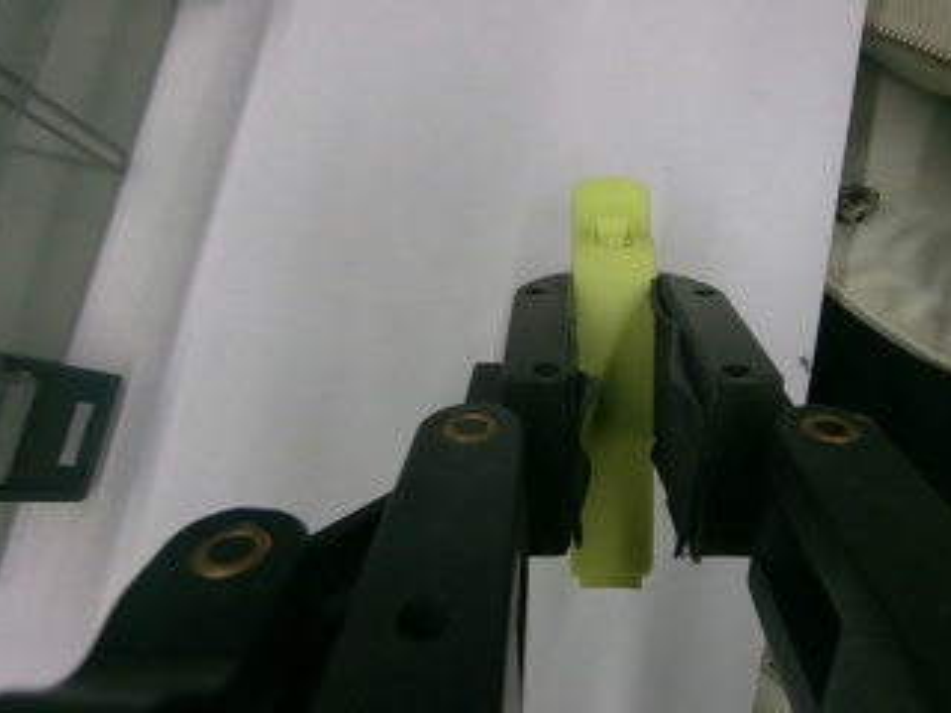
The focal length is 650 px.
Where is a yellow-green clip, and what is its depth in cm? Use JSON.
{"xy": [613, 298], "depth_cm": 9.5}
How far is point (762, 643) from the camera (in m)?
0.137
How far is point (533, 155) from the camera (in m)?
0.150
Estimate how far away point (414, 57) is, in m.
0.152
